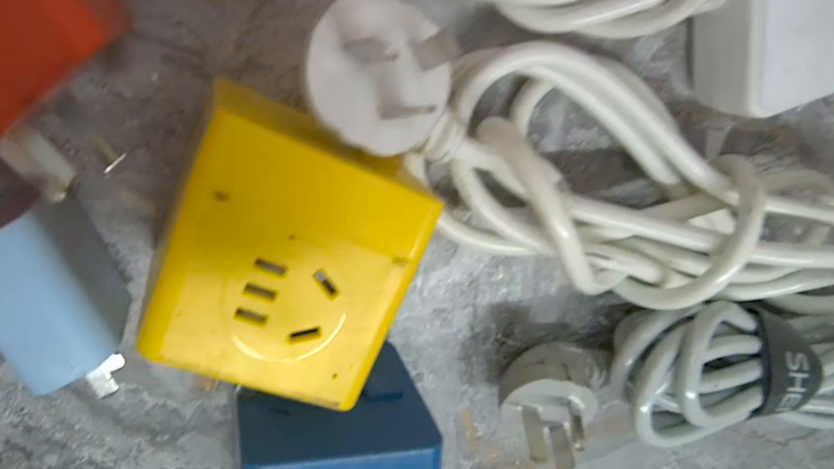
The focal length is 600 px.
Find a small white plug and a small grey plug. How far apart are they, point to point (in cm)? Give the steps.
Small white plug: pixel (377, 68), depth ≈ 13.5 cm
Small grey plug: pixel (549, 381), depth ≈ 21.3 cm
Offset in the image plane ≈ 10.3 cm
Depth offset = 21.3 − 13.5 = 7.8 cm
Straight-line distance = √(offset in the image plane² + depth offset²) = √(10.3² + 7.8²) = 12.9 cm
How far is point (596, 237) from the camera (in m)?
0.20
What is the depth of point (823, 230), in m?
0.23
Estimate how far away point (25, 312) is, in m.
0.15
